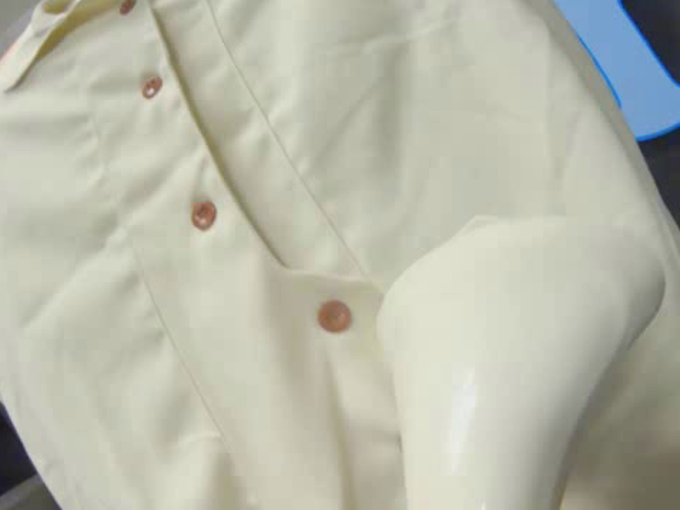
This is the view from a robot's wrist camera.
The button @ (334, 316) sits 8 in from the camera.
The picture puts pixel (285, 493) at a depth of 7 in.
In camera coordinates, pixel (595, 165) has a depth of 7 in.
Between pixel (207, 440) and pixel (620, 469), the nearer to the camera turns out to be pixel (620, 469).
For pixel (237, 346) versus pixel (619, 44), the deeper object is pixel (619, 44).
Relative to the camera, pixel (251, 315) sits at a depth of 8 in.
